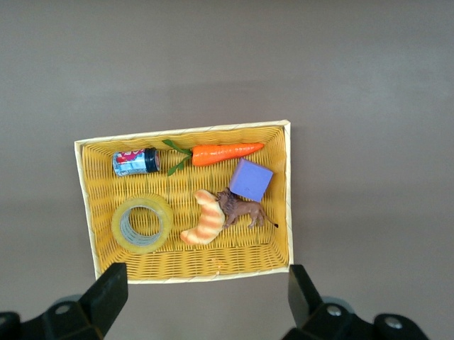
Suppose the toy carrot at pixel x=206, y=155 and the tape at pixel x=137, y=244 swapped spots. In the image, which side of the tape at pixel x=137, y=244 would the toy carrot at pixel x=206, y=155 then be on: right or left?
left
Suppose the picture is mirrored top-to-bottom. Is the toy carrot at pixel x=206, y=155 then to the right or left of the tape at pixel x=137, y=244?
right
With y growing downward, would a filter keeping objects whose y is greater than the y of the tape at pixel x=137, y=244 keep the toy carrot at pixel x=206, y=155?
no
